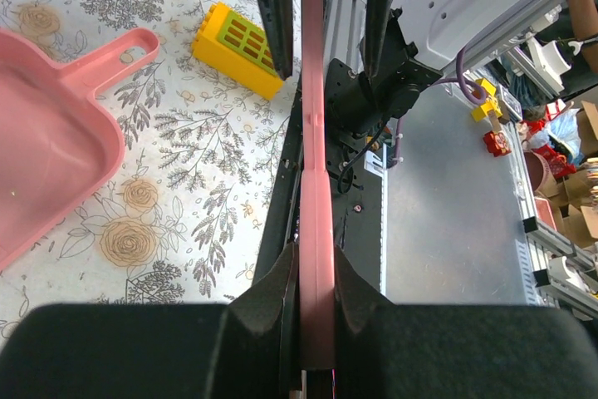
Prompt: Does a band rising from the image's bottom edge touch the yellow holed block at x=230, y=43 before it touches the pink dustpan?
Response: no

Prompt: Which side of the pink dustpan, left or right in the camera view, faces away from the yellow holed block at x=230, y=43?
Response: left

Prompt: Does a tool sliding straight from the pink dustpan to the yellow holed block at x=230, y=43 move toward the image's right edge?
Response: yes

